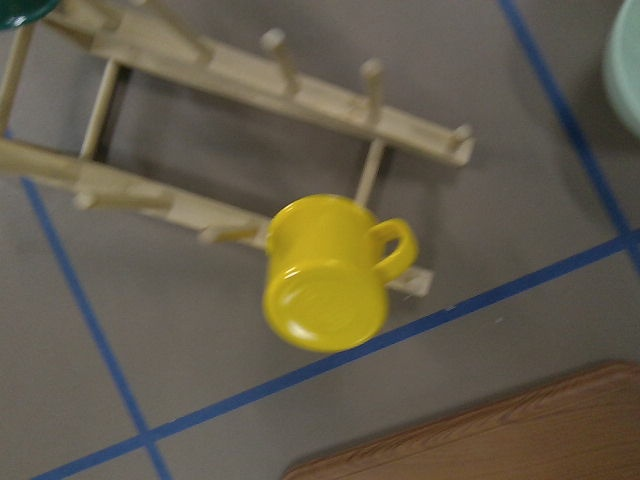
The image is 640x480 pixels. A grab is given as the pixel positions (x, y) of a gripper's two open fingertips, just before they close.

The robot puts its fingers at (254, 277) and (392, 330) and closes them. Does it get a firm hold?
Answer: Yes

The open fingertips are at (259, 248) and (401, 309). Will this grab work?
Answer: Yes

